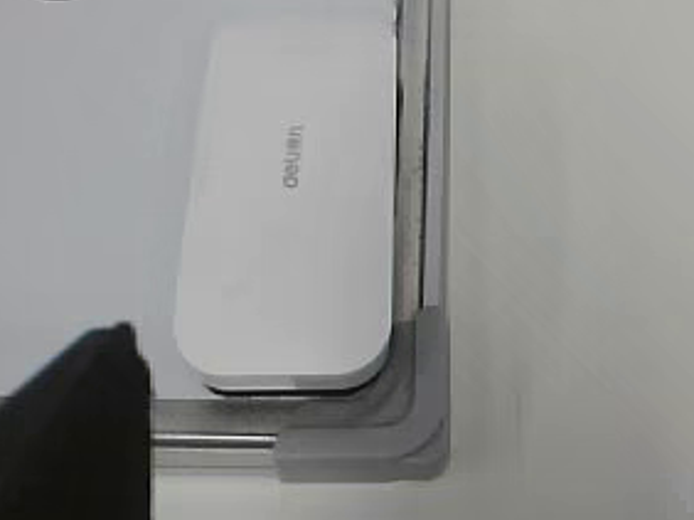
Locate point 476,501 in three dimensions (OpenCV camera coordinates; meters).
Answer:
(0.037, 0.068, 0.349)

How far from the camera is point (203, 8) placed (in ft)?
1.464

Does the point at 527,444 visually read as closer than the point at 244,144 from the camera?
Yes

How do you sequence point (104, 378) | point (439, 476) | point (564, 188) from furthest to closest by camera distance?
1. point (564, 188)
2. point (439, 476)
3. point (104, 378)

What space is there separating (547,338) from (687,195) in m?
0.073

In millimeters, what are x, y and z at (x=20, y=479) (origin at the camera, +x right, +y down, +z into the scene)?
(-23, 16, 92)

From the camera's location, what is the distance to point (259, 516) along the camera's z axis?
35.1 centimetres

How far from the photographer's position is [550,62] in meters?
0.428

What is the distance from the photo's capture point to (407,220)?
391 millimetres

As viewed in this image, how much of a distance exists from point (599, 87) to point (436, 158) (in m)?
0.068

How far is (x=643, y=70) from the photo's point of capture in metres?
0.424

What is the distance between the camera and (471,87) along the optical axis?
42.4 cm

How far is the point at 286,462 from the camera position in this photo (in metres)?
0.352

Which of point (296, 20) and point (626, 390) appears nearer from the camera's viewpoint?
point (626, 390)

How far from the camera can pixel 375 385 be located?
14.14 inches

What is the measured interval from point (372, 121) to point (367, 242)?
0.165ft

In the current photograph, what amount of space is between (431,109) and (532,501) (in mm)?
141

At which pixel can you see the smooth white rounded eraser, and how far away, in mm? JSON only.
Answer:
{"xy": [289, 208], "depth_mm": 396}
